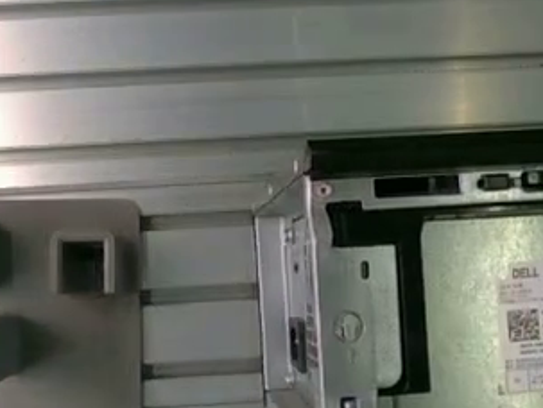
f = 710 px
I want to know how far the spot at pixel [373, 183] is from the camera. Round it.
0.22 m

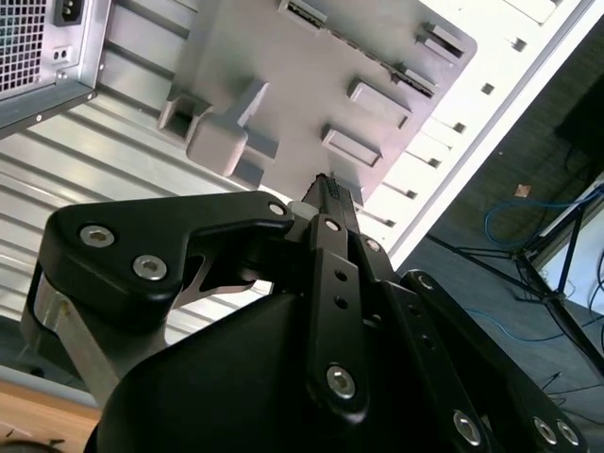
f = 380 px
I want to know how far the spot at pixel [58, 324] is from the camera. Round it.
0.08 m

